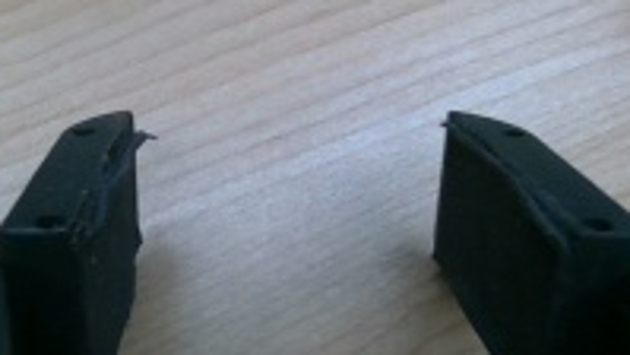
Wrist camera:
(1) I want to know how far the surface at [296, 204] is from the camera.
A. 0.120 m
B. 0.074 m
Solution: A
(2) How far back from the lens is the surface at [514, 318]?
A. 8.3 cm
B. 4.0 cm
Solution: A
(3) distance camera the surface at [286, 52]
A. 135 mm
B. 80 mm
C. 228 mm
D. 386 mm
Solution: A
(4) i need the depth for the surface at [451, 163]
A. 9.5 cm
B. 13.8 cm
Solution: A
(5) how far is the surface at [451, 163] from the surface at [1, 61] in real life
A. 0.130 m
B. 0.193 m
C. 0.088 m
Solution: C
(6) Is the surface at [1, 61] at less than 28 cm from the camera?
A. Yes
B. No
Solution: A
